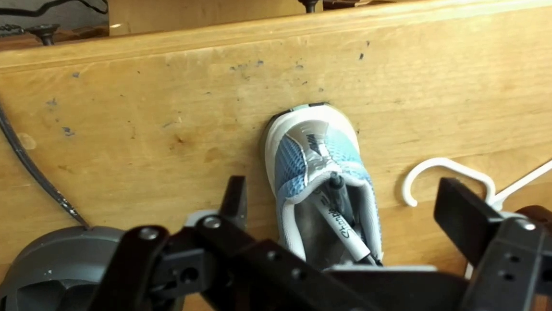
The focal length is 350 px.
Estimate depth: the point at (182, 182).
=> 329 mm
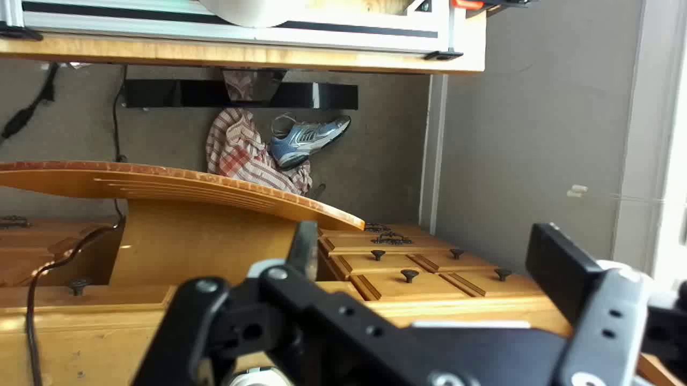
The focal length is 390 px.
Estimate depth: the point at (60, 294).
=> 518 mm
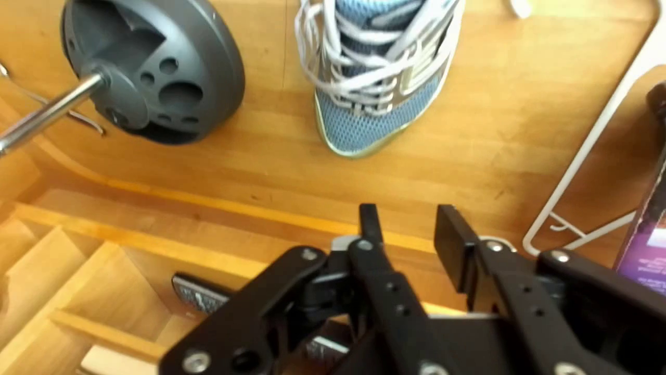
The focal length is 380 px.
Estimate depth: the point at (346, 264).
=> 124 mm
